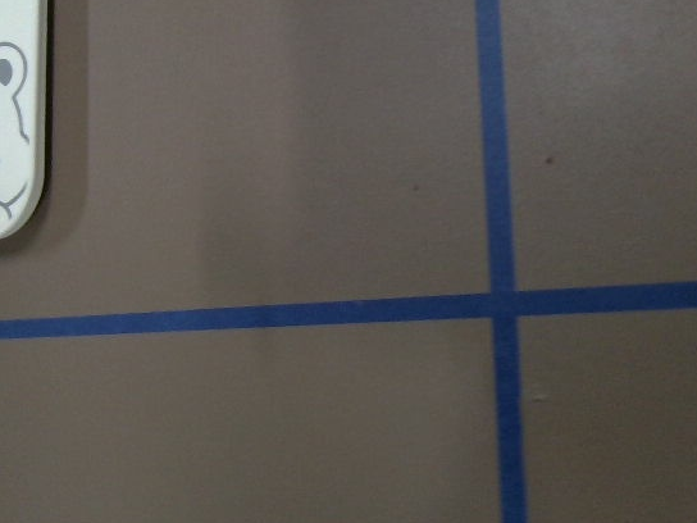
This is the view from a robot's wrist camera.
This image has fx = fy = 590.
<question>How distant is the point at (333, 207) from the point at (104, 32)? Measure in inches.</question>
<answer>6.3 inches</answer>
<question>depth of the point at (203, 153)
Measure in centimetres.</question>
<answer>28.8 centimetres</answer>
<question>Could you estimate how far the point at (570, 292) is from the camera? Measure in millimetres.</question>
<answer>240 millimetres</answer>
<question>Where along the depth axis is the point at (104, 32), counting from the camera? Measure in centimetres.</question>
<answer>30.8 centimetres</answer>
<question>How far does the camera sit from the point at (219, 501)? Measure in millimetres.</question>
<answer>273 millimetres</answer>
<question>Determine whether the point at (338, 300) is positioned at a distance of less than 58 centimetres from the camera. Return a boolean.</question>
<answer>true</answer>
